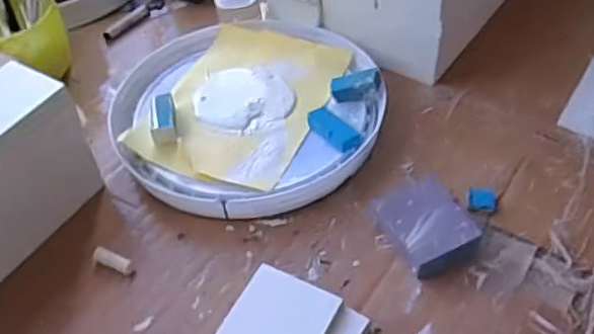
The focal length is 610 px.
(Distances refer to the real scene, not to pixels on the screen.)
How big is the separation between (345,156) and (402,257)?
0.418 ft

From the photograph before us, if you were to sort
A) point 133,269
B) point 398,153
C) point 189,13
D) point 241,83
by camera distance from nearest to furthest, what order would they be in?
point 133,269 < point 398,153 < point 241,83 < point 189,13

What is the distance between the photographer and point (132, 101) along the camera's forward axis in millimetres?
714

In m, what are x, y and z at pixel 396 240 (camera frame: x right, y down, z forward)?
(0.092, 0.068, 0.560)

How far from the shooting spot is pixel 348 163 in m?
0.630

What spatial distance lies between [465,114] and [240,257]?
31.5 centimetres

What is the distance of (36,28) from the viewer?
743 millimetres

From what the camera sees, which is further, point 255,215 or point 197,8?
point 197,8

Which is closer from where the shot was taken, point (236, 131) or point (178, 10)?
point (236, 131)

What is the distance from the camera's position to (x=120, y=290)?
57.8cm

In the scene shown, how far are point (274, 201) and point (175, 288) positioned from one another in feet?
0.410

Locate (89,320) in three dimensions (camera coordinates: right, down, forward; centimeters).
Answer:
(-19.1, 14.2, 55.9)

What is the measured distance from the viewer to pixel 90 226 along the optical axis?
2.093 ft

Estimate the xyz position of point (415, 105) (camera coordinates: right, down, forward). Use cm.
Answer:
(14.0, -7.3, 72.0)

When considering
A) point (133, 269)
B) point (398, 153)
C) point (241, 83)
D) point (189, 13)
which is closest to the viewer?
point (133, 269)

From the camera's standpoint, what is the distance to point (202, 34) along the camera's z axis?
789 mm

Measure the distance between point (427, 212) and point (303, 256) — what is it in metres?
0.125

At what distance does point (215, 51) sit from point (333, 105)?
0.598 feet

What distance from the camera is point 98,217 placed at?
2.115ft

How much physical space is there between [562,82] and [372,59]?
234 mm

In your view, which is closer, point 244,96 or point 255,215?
point 255,215

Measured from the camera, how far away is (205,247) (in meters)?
0.601

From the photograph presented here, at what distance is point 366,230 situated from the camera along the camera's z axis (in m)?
0.595
